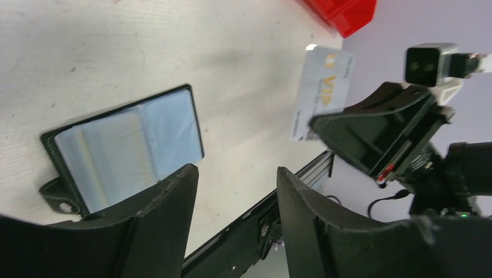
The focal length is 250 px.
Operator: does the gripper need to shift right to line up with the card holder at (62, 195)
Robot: No
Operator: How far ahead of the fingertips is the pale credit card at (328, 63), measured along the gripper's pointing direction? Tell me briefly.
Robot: Approx. 4.4 inches.
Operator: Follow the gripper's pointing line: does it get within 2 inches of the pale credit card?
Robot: No
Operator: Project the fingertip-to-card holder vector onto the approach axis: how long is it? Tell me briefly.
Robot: Estimated 0.5 inches.
